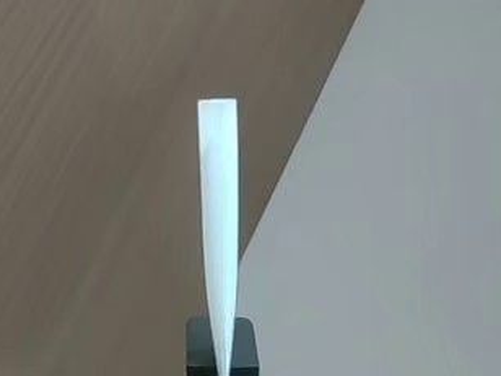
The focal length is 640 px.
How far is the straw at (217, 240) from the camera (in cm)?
16.1
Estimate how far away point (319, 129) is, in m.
0.764
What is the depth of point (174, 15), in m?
0.467
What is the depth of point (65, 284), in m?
0.486
